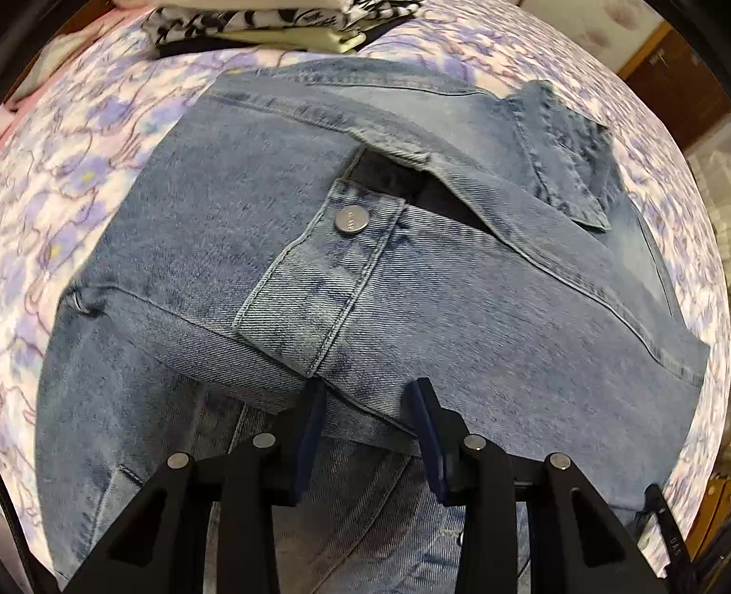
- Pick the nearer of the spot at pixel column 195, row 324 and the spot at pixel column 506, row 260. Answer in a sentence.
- The spot at pixel column 195, row 324 is closer.
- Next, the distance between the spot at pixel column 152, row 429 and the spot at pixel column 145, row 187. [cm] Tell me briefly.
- About 13.7 cm.
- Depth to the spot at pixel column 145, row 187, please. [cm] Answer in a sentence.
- I'd estimate 12.9 cm.
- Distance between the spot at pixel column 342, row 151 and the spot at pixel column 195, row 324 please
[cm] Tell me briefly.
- ~12.9 cm
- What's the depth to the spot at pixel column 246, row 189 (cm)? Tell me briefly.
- Close to 14.8 cm.
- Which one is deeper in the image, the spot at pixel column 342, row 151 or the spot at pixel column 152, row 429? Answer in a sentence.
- I think the spot at pixel column 342, row 151.
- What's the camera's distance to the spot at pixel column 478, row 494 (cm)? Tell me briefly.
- About 5.5 cm from the camera.
